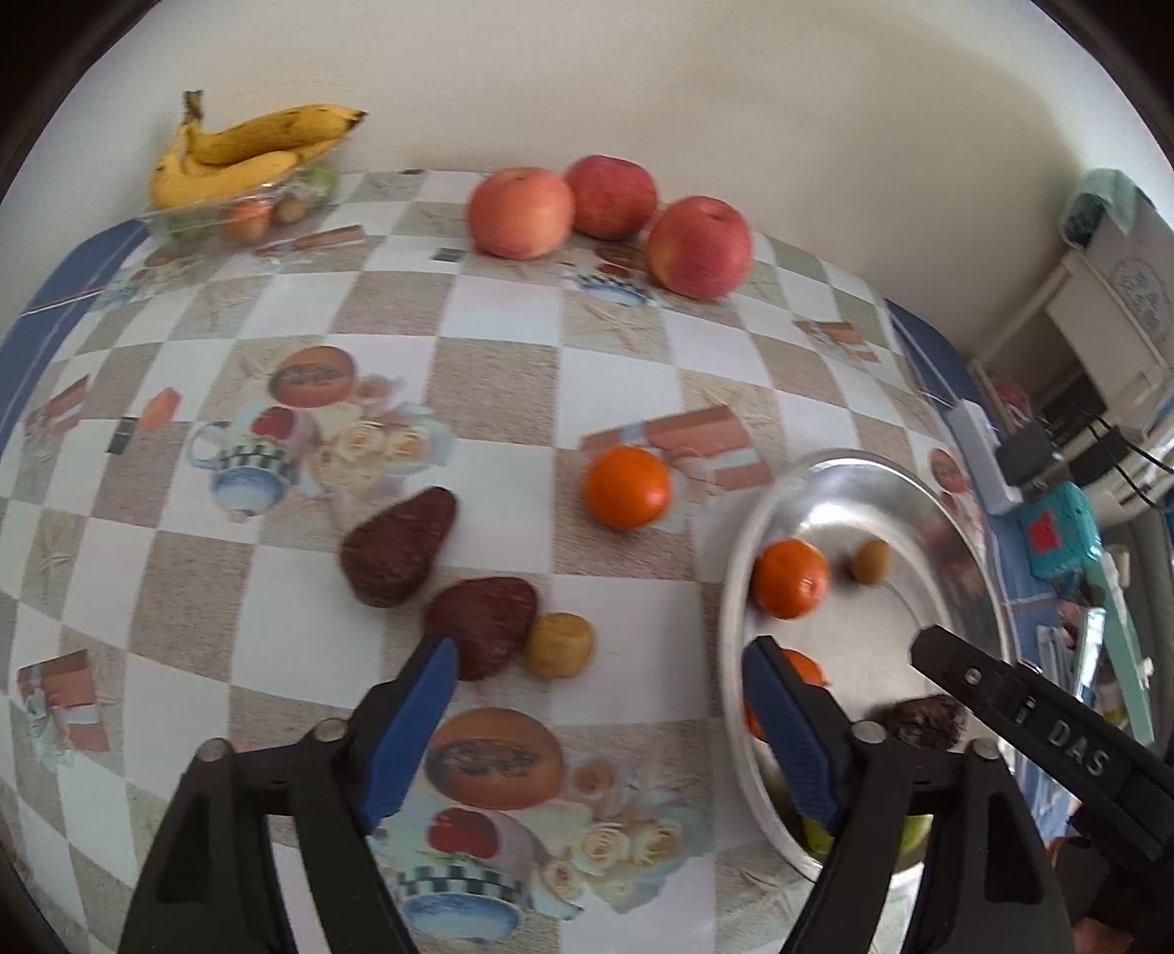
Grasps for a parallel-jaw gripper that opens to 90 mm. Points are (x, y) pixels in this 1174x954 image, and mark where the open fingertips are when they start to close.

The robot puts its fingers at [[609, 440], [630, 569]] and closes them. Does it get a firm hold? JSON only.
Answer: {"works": true}

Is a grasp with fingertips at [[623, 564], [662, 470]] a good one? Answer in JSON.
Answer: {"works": true}

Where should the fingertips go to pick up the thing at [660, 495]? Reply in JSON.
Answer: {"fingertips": [[562, 465], [675, 536]]}

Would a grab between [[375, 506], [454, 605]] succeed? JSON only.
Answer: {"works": true}

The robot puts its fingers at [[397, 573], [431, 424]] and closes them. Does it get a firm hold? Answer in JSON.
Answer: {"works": false, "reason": "finger_hits_object"}

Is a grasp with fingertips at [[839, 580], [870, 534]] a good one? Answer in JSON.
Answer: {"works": true}

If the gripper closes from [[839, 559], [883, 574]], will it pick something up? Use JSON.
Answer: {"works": true}

